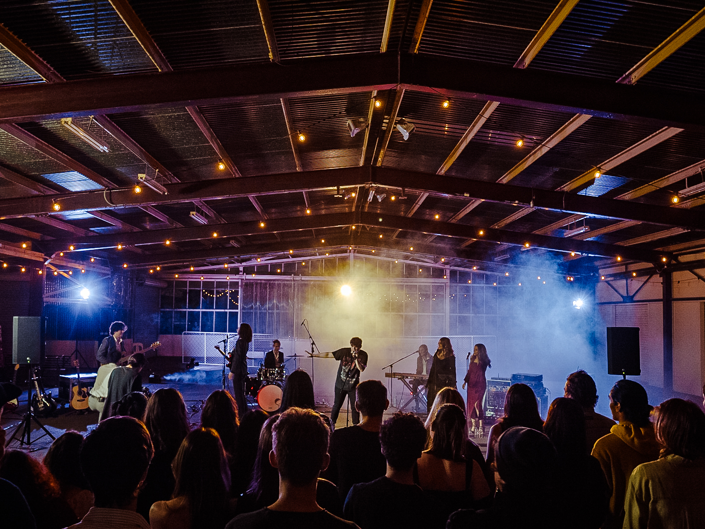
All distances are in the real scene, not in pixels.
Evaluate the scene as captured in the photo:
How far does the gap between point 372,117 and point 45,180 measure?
5.27 meters

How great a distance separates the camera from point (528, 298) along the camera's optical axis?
1694 centimetres

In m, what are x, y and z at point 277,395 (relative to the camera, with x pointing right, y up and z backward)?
(-1.40, -2.42, -9.16)

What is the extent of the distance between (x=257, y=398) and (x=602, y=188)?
730 centimetres

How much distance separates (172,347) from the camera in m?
17.1

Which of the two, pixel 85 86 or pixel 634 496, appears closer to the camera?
pixel 634 496

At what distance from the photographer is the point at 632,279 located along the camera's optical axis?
15491mm

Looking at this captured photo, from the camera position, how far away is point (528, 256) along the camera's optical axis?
15603 millimetres

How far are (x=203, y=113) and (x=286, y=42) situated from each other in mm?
1831

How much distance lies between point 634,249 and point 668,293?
1.69 meters

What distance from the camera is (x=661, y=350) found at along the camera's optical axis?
14.0 metres

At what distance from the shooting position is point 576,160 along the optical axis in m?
7.34

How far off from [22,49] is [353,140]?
14.3 ft

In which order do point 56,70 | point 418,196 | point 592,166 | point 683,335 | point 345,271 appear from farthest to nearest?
1. point 345,271
2. point 683,335
3. point 418,196
4. point 592,166
5. point 56,70

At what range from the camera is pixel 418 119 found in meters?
6.59

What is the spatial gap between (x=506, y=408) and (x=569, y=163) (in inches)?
201

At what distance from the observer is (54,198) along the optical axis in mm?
8357

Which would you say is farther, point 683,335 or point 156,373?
point 156,373

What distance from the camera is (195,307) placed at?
1725 centimetres

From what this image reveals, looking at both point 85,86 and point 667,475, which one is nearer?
point 667,475

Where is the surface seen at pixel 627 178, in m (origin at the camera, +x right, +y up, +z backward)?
(4.37, 1.37, -7.88)

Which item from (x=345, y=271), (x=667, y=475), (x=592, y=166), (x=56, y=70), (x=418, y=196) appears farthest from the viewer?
(x=345, y=271)

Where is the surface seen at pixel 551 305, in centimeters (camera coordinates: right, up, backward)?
(687, -141, -1717)
